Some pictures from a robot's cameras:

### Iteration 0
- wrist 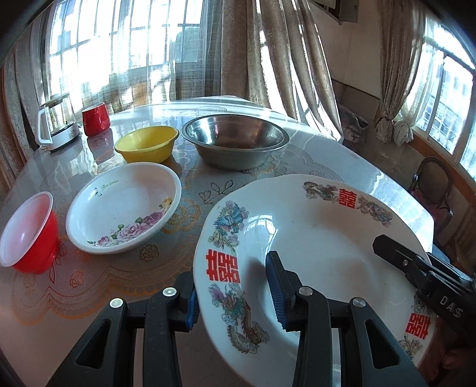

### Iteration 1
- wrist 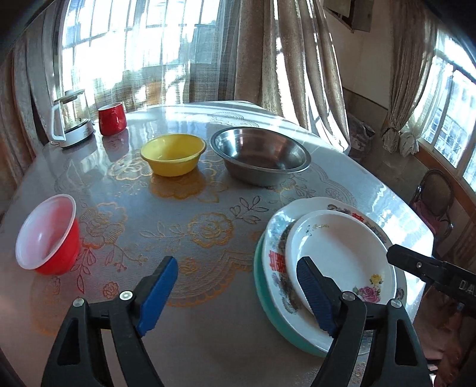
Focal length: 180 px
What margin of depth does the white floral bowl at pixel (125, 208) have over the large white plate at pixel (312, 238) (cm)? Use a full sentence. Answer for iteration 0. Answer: The depth of the white floral bowl at pixel (125, 208) exceeds that of the large white plate at pixel (312, 238) by 4.6 cm.
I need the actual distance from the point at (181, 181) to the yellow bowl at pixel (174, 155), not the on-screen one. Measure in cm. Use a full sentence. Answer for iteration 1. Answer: Between the point at (181, 181) and the yellow bowl at pixel (174, 155), the distance is 7.9 cm.
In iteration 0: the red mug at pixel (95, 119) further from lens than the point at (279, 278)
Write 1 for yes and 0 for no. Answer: 1
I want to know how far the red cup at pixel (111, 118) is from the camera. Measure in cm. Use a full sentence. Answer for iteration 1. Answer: The camera depth at the red cup at pixel (111, 118) is 37.2 cm.
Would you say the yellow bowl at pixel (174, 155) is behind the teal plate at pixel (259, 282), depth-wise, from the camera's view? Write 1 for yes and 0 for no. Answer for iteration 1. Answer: 1
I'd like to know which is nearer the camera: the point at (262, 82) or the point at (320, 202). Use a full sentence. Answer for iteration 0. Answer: Comparing the point at (262, 82) with the point at (320, 202), the nearer to the camera is the point at (320, 202).
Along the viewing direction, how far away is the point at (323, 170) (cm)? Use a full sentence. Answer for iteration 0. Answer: Seen from the camera, the point at (323, 170) lies at a depth of 31.2 cm.
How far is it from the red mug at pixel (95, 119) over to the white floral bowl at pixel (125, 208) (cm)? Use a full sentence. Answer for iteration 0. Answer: distance from the red mug at pixel (95, 119) to the white floral bowl at pixel (125, 208) is roughly 38.6 cm
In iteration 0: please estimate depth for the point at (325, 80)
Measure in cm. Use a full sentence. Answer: Seen from the camera, the point at (325, 80) lies at a depth of 95.5 cm.
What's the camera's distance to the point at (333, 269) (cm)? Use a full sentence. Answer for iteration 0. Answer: The estimated depth of the point at (333, 269) from the camera is 13.0 cm.
